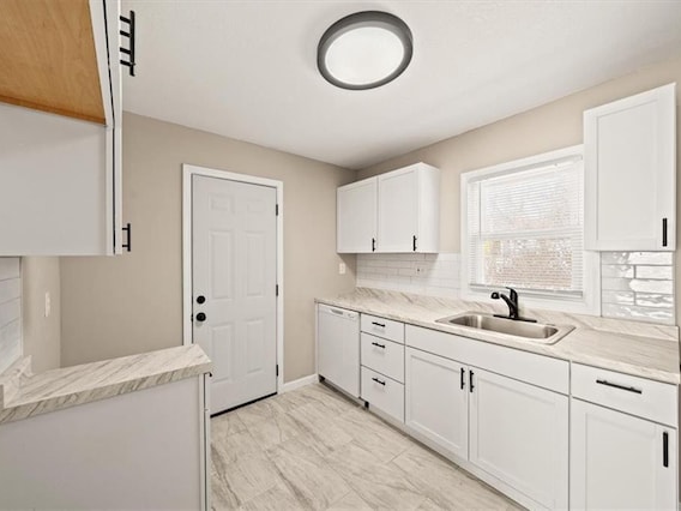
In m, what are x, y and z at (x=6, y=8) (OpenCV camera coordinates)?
(-0.68, -0.50, 0.56)

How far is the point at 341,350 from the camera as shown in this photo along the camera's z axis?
2.98 m

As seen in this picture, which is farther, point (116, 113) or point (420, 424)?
point (420, 424)

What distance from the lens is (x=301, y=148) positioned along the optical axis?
2992 mm

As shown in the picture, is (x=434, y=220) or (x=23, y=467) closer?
(x=23, y=467)

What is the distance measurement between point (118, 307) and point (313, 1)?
2.32m

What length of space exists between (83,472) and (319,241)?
261cm

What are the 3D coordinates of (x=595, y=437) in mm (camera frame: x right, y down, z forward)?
(1212, 869, 1495)

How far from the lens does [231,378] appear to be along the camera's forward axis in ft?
8.81

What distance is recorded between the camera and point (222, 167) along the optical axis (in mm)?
2645

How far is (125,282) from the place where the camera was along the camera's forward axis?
2.16m

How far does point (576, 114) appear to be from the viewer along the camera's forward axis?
82.5 inches

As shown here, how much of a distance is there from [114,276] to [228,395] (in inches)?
55.5

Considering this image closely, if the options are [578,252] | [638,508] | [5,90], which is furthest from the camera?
[578,252]

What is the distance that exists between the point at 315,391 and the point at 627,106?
3.17m

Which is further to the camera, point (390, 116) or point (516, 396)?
point (390, 116)

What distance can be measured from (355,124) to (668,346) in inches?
93.9

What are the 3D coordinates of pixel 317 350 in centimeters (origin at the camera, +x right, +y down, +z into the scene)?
(-28, 107, 331)

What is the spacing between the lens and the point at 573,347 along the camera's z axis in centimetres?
164

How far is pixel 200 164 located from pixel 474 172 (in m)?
2.38

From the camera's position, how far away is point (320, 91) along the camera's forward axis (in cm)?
198

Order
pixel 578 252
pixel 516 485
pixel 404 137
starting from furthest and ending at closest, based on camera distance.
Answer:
1. pixel 404 137
2. pixel 578 252
3. pixel 516 485

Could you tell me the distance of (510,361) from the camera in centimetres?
178
